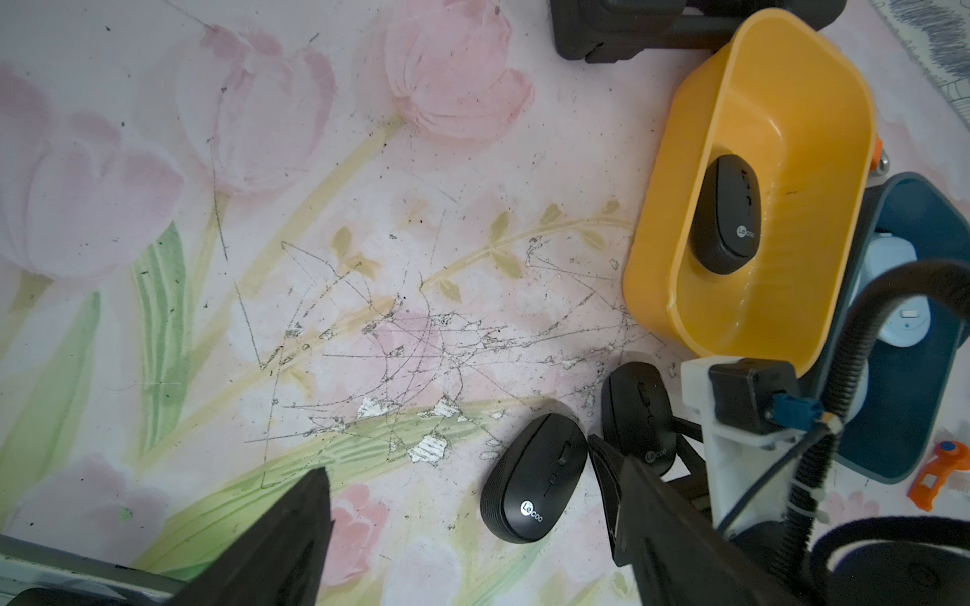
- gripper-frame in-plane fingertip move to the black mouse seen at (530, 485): right by 37 mm and down by 136 mm
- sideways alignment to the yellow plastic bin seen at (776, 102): right by 270 mm
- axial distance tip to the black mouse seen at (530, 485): 98 mm
